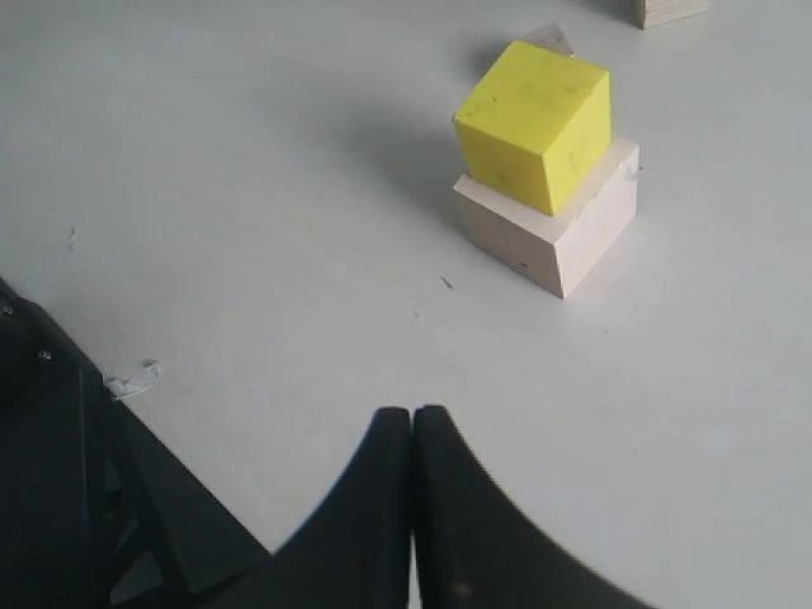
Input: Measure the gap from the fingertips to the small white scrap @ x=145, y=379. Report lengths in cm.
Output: 43.2 centimeters
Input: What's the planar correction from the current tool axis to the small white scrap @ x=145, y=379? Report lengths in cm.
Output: left: 20.2 centimeters, down: 17.4 centimeters
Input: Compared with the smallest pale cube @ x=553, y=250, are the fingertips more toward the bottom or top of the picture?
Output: bottom
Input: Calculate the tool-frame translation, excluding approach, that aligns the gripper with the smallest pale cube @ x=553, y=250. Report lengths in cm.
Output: right: 8.8 centimeters, down: 3.7 centimeters
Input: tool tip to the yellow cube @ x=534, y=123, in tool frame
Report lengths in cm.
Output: right: 6.8 centimeters, up: 3.7 centimeters, forward: 22.8 centimeters
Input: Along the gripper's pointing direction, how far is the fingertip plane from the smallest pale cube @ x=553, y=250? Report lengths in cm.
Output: 24.5 centimeters
